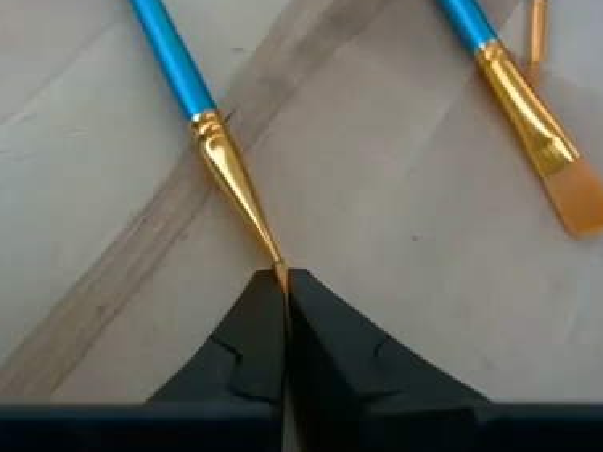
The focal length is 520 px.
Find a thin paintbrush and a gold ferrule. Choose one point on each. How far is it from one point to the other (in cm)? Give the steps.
Thin paintbrush: pixel (578, 193), depth ≈ 10.4 cm
Gold ferrule: pixel (549, 147), depth ≈ 10.7 cm
Offset in the image plane ≈ 1.0 cm
Depth offset = 10.7 - 10.4 = 0.3 cm
Distance = √(offset in the image plane² + depth offset²) = √(1.0² + 0.3²) = 1.0 cm
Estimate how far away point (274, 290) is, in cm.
9.4
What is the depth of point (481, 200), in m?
0.104
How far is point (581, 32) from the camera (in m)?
0.121
